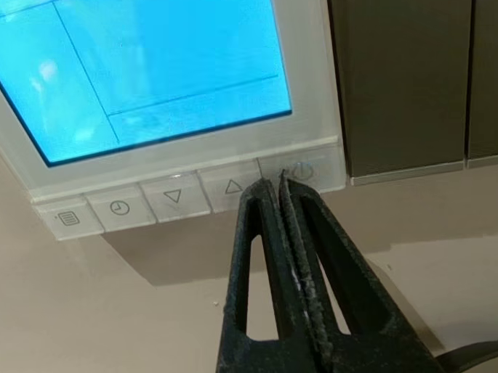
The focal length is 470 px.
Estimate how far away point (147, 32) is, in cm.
9.8
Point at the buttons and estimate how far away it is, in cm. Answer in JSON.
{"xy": [146, 202], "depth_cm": 12.7}
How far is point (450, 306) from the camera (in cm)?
17.7
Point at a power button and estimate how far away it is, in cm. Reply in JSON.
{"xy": [309, 170], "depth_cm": 11.7}
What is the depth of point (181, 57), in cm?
10.2
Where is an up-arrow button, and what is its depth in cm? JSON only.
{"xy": [229, 189], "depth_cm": 12.3}
